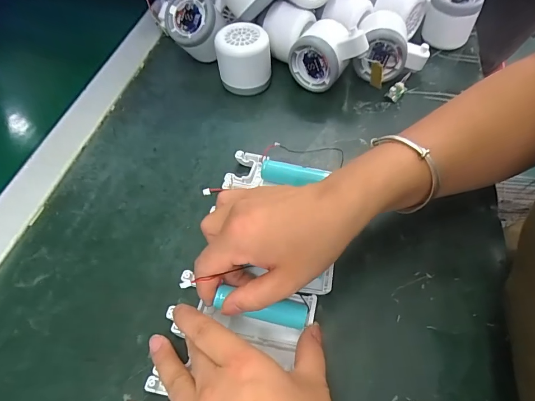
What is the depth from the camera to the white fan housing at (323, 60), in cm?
37.9
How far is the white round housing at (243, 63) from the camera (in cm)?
38.0
